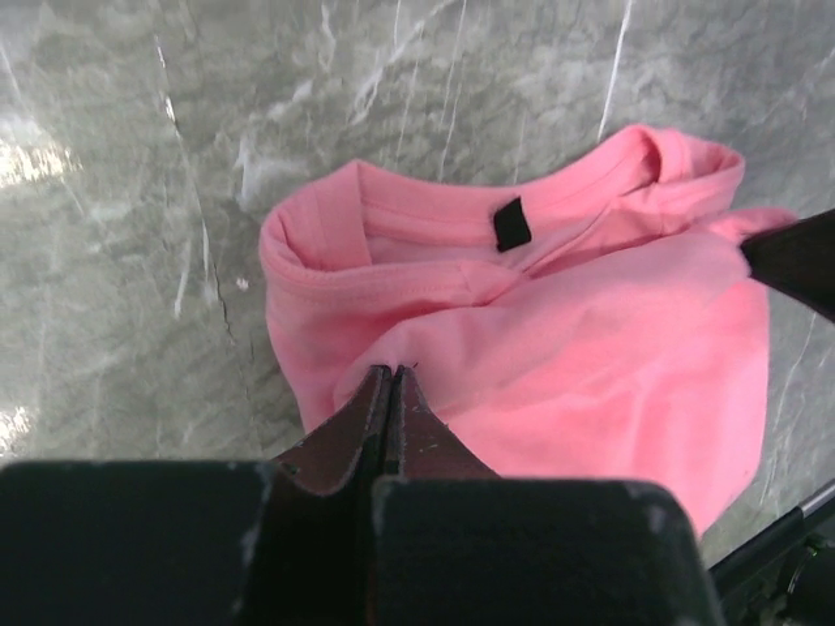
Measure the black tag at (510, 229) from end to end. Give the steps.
Physical size ~ 1.7 cm
Edges: (503, 207), (516, 247)
Apparent size = sqrt((516 - 503)**2 + (247 - 207)**2) = 42 px
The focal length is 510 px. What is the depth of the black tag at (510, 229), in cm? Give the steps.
Distance from the camera = focal length * physical size / apparent size = 510 * 1.7 / 42 = 20.6 cm
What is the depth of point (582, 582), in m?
0.030
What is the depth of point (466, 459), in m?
0.082
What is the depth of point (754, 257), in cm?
20.4
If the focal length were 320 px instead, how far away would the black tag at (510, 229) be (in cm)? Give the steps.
Distance from the camera = focal length * physical size / apparent size = 320 * 1.7 / 42 = 13.0 cm
